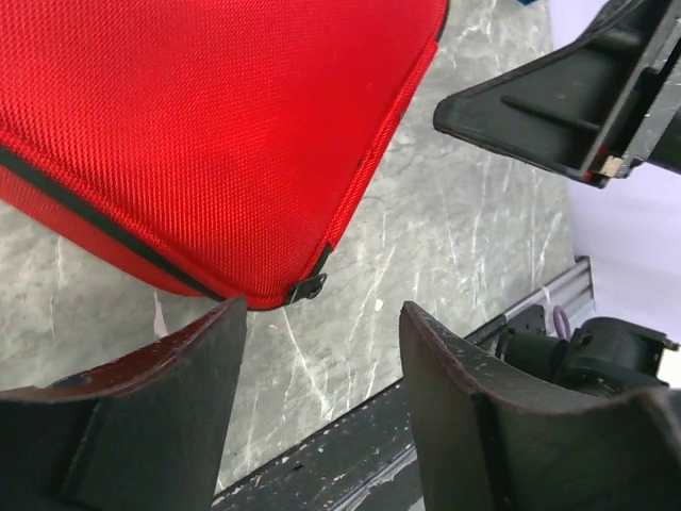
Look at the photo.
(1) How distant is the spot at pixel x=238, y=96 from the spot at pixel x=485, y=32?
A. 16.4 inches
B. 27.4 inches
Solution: A
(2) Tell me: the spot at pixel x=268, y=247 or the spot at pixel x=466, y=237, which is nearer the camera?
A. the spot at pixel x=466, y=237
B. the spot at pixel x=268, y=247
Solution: B
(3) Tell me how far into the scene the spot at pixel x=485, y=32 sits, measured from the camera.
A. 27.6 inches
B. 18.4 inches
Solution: B
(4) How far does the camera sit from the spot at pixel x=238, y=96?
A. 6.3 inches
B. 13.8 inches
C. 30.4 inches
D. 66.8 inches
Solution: A
